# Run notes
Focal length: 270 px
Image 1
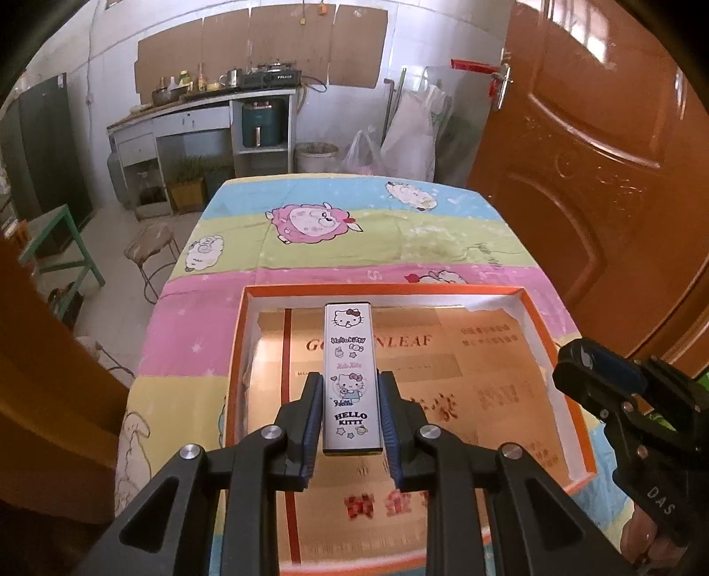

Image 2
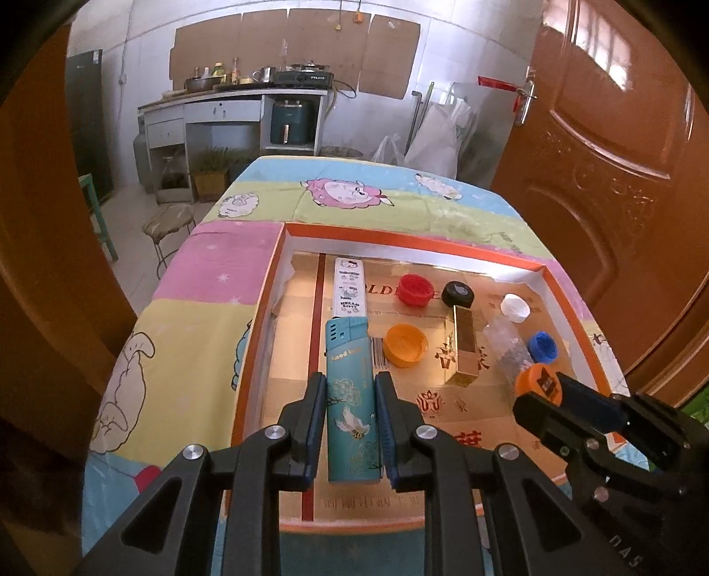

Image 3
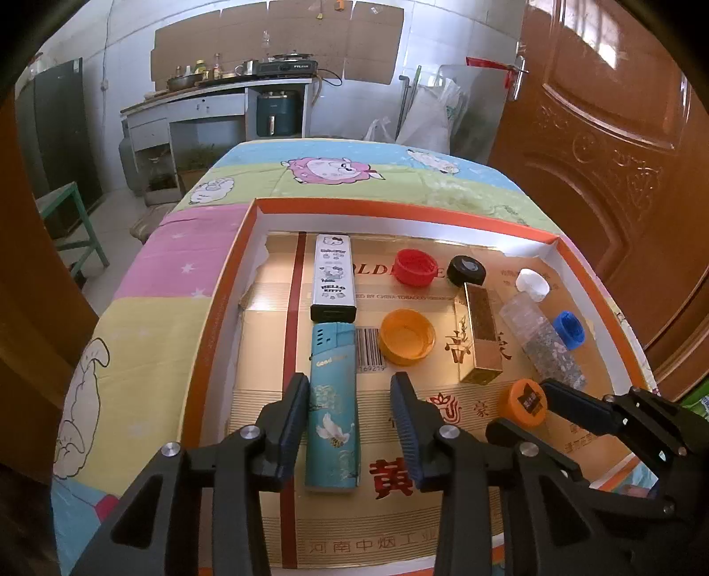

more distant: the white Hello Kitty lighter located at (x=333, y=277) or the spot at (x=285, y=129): spot at (x=285, y=129)
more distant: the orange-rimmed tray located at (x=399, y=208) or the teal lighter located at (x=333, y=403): orange-rimmed tray
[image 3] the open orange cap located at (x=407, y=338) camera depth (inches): 6
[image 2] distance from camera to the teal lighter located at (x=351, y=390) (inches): 5
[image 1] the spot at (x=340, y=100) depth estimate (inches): 56
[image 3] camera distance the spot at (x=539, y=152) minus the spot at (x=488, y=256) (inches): 13
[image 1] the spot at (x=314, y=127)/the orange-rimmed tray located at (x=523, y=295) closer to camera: orange-rimmed tray located at (x=523, y=295)
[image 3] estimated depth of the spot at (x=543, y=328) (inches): 6
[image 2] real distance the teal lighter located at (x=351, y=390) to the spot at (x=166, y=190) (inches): 81
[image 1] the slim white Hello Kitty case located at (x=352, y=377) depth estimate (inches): 5
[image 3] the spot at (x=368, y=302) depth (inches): 7
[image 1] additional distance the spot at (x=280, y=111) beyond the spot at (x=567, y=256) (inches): 26
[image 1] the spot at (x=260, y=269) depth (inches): 12
